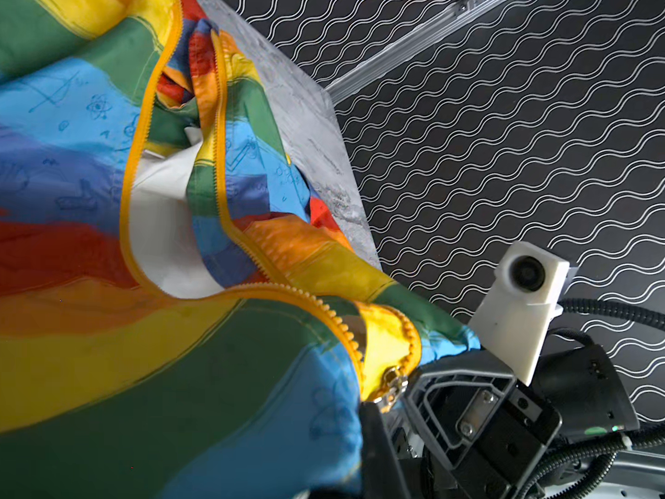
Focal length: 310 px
How far back from the lens is the surface at (x=391, y=471), in centimetres?
Answer: About 6.4 cm.
How far back from the lens is the surface at (x=284, y=105), in centimetres?
Answer: About 56.7 cm.
How far back from the lens is the surface at (x=211, y=244), in centimetres?
Answer: About 27.9 cm.
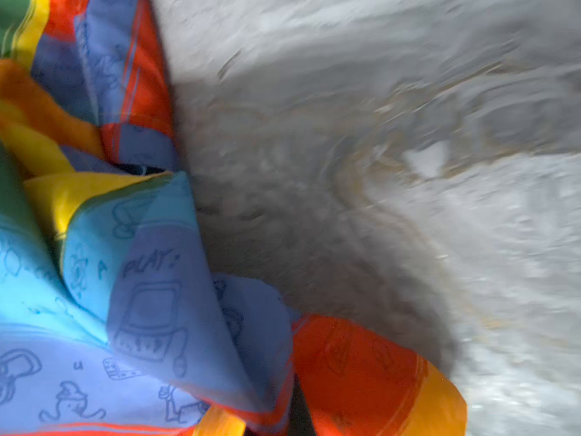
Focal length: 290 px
How far back from the lens is the surface at (x=195, y=152), in centimetres?
Answer: About 22.3 cm.
How far back from the lens is the surface at (x=442, y=192), in centimetres?
Answer: About 16.7 cm.
How far back from the lens is the surface at (x=320, y=290), in centimetres?
Answer: About 19.7 cm.
